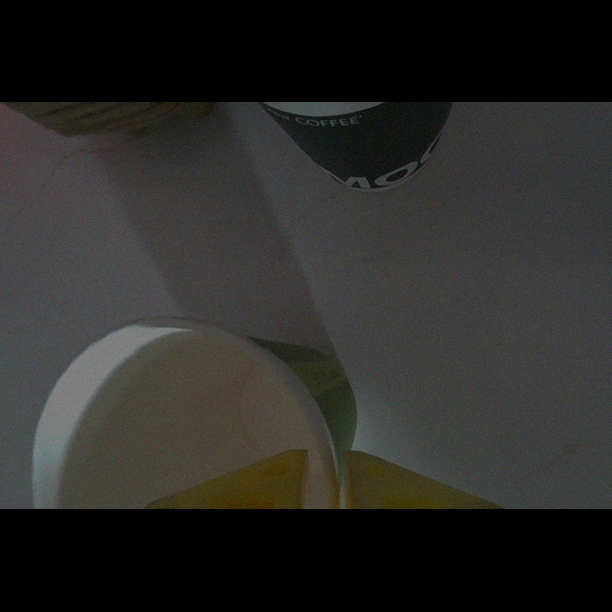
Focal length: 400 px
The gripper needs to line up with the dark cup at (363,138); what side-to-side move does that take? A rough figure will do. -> Right 1 cm
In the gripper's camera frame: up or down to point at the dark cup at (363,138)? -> Up
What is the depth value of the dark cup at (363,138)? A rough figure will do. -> 13 cm
